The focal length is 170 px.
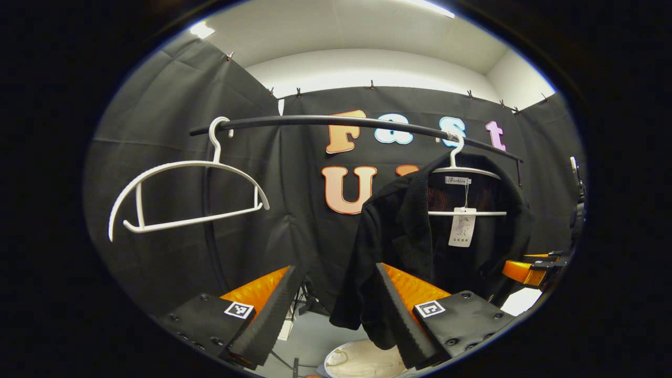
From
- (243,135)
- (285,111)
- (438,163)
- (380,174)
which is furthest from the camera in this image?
(285,111)

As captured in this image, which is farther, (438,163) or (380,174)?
(380,174)

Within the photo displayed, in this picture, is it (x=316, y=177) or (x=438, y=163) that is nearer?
(x=438, y=163)

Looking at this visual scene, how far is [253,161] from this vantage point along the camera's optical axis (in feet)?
2.631

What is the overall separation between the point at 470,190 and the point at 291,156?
0.978 m

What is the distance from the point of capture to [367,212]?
36.9 cm

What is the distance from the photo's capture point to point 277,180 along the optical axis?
3.170 feet

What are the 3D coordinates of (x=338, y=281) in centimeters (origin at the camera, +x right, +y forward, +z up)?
(1.8, 102.4, -71.6)

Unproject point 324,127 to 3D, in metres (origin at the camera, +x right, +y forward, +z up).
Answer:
(-0.077, 1.042, 0.482)

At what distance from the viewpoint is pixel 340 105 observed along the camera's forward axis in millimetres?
1056

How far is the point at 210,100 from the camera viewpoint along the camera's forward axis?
50.2 cm

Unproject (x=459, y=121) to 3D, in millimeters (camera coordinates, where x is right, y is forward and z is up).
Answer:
(834, 813, 535)

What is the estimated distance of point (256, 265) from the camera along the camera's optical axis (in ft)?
2.405

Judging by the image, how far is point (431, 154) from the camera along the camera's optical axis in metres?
0.868

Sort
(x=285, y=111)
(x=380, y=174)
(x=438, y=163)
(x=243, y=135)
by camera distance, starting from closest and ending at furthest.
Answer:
(x=438, y=163)
(x=243, y=135)
(x=380, y=174)
(x=285, y=111)

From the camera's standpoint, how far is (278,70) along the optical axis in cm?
118.7

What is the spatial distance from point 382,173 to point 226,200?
32.43 inches

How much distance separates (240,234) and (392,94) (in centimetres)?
135.6

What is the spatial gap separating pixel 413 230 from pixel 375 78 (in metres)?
1.337

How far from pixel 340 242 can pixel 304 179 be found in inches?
20.15

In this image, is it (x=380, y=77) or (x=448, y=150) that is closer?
(x=448, y=150)

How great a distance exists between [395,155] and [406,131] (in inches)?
27.14

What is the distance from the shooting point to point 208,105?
500 mm
